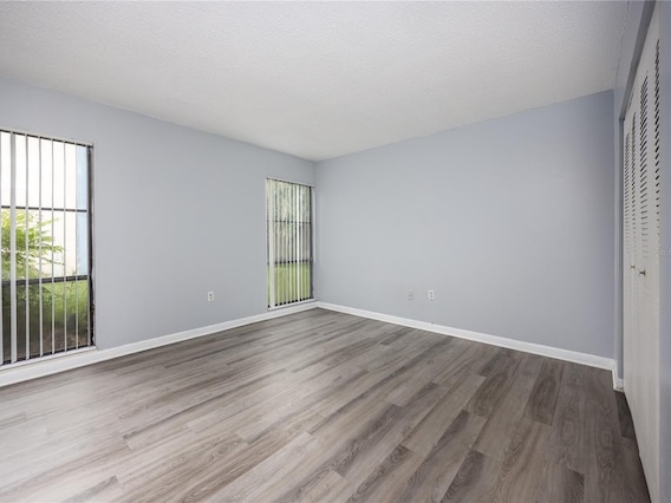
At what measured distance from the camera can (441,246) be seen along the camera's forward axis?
3962 mm

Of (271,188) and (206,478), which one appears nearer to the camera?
(206,478)

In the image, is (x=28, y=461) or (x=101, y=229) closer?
(x=28, y=461)

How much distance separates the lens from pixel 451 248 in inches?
153

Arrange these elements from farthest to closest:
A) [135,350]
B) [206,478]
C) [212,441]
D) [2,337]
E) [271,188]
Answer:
[271,188]
[135,350]
[2,337]
[212,441]
[206,478]

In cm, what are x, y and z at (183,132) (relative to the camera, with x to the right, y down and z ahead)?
(-189, -147, 355)

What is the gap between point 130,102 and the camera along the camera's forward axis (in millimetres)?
2903

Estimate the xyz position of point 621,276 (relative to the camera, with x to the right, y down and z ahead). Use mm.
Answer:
(2297, 205, 2505)

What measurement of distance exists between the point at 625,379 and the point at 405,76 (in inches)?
114

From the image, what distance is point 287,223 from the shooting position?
16.5ft

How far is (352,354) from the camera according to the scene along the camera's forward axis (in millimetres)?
3180

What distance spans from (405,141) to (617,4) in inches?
99.5

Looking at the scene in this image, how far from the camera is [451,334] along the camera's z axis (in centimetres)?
388

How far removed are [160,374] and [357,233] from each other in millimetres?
3289

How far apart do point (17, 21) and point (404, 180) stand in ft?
13.0

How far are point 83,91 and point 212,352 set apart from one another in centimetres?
287

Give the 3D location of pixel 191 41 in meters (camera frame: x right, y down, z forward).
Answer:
(-1.02, -1.48, 2.02)

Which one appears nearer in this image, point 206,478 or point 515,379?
point 206,478

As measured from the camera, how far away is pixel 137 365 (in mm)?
2812

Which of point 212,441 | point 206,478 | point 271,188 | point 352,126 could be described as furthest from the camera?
point 271,188

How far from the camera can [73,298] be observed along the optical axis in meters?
2.80

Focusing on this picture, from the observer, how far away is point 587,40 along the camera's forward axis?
218 cm

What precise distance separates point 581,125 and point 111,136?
479cm
